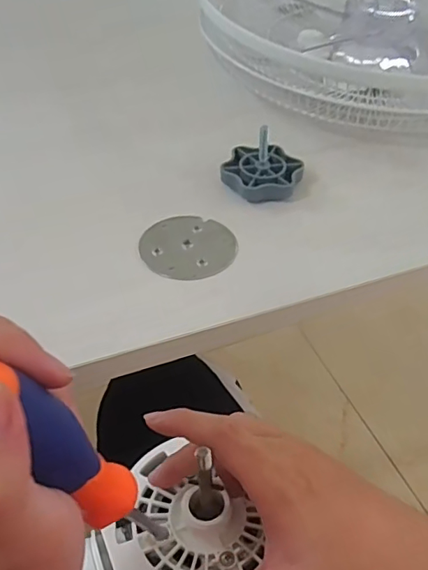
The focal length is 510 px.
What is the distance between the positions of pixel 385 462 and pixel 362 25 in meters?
0.869

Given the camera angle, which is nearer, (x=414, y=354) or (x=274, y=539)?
(x=274, y=539)

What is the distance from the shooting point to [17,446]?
140 millimetres

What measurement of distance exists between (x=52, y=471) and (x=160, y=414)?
0.109 m

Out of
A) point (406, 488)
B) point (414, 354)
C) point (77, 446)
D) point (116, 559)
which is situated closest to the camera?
point (77, 446)

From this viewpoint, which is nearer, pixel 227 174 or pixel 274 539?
pixel 274 539

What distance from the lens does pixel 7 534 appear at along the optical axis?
5.44 inches

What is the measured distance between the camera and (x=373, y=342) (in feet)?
4.698

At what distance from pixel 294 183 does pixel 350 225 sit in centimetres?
6.8

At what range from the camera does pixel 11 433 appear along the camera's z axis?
0.457 feet

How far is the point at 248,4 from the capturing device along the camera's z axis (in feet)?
2.408

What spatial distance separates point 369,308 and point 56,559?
4.588 ft

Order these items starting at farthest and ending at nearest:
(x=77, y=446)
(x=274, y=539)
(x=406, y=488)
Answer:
(x=406, y=488) > (x=274, y=539) > (x=77, y=446)

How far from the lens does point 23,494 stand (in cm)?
14.0

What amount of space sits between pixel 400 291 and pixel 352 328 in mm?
190

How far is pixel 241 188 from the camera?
49.9cm

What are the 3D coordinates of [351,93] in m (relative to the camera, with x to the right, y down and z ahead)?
(0.139, -0.185, 0.543)

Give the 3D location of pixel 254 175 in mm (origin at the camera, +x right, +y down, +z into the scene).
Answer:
(40, -98, 506)

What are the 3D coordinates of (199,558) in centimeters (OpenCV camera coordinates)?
(-1.0, 16.5, 28.7)

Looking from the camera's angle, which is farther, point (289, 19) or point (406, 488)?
point (406, 488)

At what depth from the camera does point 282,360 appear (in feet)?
4.061

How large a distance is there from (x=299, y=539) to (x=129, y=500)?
0.095 meters

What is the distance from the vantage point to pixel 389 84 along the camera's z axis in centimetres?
53.2
